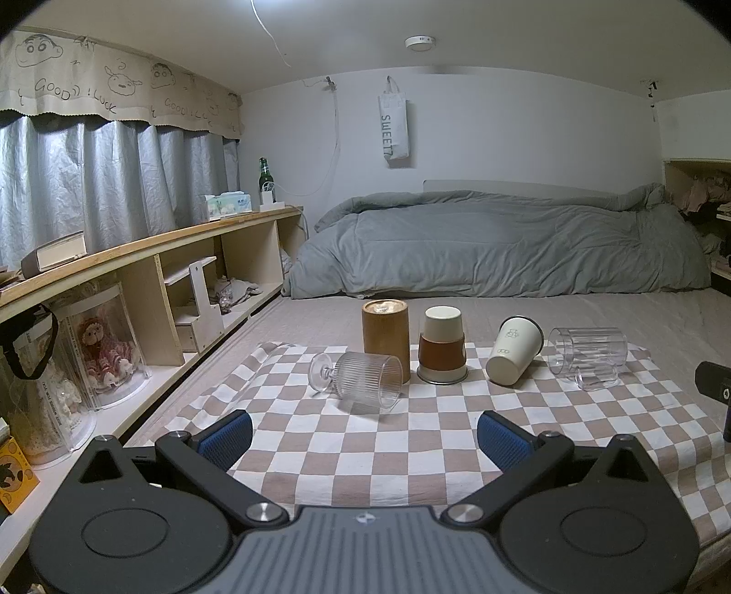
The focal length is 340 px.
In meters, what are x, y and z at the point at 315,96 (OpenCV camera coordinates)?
(-0.233, -1.108, 1.301)

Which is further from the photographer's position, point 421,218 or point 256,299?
point 421,218

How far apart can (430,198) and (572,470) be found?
1.439 meters

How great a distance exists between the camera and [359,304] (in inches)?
44.20

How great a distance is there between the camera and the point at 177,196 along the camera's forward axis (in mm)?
1059

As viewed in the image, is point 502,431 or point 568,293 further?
point 568,293

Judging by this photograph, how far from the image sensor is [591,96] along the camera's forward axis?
1.101 metres

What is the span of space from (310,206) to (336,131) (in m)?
0.382

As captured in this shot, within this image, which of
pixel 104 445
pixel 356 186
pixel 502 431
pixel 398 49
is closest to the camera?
pixel 104 445

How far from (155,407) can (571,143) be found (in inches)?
74.09

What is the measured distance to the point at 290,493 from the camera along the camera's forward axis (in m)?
0.333

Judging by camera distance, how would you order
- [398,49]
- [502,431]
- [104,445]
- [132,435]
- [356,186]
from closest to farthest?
[104,445] → [502,431] → [132,435] → [398,49] → [356,186]

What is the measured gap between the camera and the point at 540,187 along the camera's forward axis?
1320 millimetres

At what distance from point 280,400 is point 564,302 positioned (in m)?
0.983

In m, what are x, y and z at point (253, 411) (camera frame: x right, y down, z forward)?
(-0.165, 0.116, 0.473)

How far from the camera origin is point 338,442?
407mm

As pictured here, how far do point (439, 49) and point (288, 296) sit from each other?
1.203m

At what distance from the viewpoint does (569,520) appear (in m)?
0.051

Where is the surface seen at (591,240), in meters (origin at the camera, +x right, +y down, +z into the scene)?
(0.914, -0.377, 1.124)

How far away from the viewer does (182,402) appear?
0.586 m

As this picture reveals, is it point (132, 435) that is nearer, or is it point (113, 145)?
point (132, 435)

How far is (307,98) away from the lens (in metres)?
1.310

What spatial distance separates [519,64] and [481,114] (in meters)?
0.341
